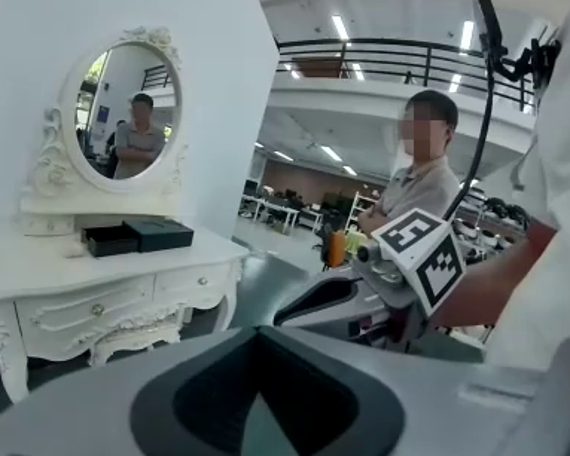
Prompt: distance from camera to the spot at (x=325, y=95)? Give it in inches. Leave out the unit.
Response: 143.3

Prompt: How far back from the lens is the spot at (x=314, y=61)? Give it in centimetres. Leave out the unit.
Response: 367.4

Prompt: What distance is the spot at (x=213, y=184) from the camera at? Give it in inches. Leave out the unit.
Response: 56.3

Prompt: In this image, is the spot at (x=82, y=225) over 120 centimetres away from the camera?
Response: No.

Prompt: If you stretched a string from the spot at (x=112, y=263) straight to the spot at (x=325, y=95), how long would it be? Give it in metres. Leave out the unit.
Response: 4.137

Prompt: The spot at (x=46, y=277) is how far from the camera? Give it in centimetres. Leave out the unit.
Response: 36.1

